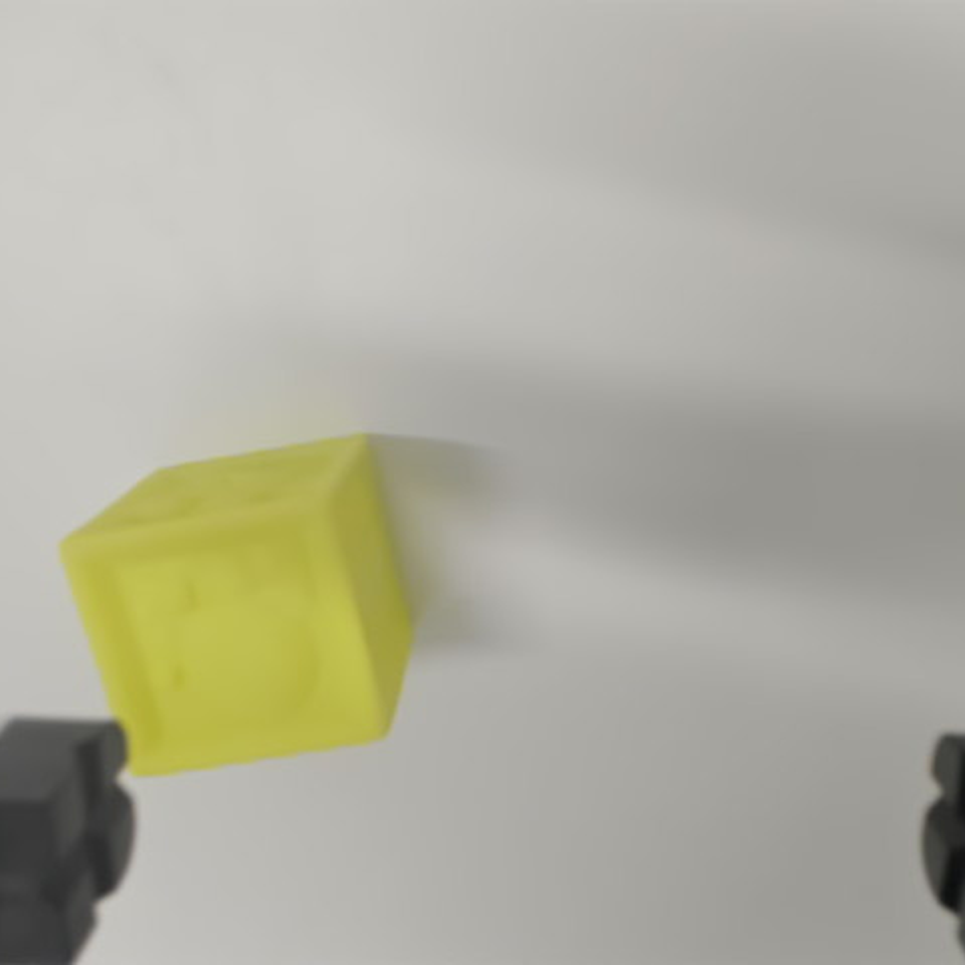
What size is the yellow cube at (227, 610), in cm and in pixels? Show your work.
Actual size ~ 6.9 cm
Edges: (89, 634), (399, 582)
Size in the image = sqrt((399 - 89)**2 + (634 - 582)**2) = 314 px
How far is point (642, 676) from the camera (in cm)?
26.2
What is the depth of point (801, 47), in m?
0.221
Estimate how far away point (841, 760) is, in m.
0.269
